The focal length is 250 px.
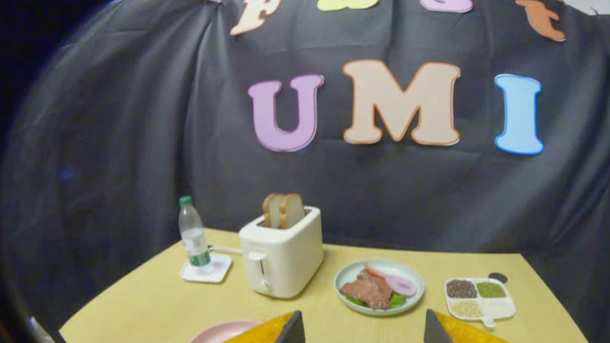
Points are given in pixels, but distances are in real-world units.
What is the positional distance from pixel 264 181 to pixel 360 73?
0.53 meters

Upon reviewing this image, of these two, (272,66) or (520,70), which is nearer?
(520,70)

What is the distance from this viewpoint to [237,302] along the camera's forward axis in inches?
18.38

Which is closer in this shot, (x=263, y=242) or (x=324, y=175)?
(x=263, y=242)

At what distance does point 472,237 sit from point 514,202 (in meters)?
0.19

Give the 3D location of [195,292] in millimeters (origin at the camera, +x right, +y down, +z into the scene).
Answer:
(-289, 308, 504)

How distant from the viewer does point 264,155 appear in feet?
2.94

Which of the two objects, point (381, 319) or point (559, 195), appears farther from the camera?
point (559, 195)

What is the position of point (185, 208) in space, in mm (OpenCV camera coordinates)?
(-300, 85, 562)

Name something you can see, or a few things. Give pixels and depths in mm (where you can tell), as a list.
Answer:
- pink plate (221, 336)
- coaster (198, 274): 572 mm

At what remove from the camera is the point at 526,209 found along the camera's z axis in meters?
0.53

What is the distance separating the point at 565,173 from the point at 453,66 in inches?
20.57

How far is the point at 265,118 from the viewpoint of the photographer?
88.1cm

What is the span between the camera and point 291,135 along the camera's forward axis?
0.85 meters

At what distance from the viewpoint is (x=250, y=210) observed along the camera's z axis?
94.7cm

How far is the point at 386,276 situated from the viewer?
0.49 m

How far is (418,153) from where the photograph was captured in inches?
26.91

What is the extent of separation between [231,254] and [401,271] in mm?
489
